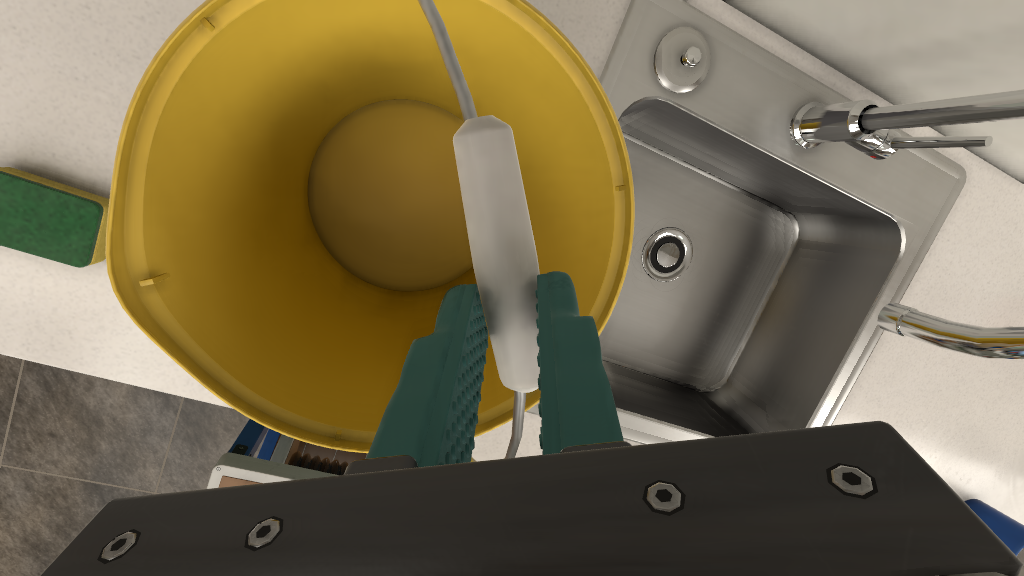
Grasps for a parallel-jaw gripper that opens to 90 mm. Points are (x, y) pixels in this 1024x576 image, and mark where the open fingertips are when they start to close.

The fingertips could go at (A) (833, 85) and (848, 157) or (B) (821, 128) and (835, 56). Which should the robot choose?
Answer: A

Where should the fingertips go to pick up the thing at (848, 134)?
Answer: [[832, 156], [846, 87]]

